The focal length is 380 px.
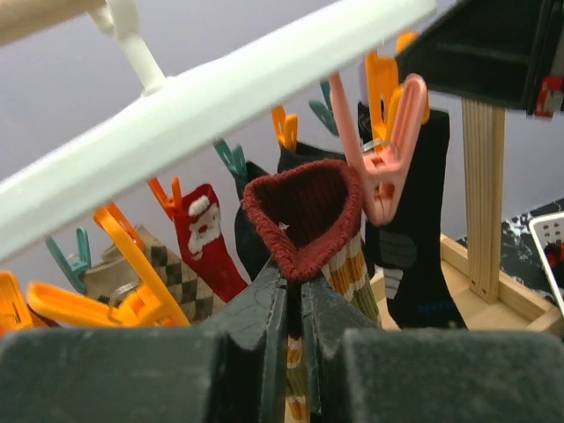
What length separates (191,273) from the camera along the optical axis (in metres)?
0.44

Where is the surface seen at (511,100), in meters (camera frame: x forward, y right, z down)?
(0.180, 0.112, -0.054)

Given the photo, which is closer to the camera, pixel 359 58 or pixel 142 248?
pixel 359 58

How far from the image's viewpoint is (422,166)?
0.34 metres

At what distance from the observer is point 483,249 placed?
1.694 feet

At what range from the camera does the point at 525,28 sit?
0.17 m

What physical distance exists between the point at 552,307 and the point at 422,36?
0.46m

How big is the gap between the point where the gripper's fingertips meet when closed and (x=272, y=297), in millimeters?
53

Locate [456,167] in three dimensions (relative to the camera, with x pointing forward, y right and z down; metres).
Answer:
(0.652, 0.307, -0.076)

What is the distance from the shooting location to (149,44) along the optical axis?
20.15 inches

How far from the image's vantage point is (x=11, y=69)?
1.674 feet

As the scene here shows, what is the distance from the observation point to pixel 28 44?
19.76 inches

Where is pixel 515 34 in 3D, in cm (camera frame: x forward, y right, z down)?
(16.9, 10.7, -8.1)

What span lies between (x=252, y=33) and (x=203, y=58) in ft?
0.25

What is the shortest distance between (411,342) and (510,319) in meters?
0.62

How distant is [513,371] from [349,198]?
0.361ft

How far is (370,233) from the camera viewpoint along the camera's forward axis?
417 mm

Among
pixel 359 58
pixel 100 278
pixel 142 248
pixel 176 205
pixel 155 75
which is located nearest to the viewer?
pixel 359 58

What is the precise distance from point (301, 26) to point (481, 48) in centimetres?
12.2

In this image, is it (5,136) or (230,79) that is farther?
(5,136)

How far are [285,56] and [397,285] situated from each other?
1.271ft

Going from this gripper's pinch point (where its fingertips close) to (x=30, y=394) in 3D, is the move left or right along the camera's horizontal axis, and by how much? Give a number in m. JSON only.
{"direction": "left", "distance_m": 0.025}

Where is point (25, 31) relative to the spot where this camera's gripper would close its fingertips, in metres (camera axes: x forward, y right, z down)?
(0.069, -0.148, -0.120)

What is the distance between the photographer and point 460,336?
3.2 cm

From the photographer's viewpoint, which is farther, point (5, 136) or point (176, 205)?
point (5, 136)

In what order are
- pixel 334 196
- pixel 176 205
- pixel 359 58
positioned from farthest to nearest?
pixel 176 205
pixel 334 196
pixel 359 58

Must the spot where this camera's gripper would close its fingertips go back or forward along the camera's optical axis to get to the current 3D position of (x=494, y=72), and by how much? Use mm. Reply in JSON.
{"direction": "forward", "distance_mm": 32}
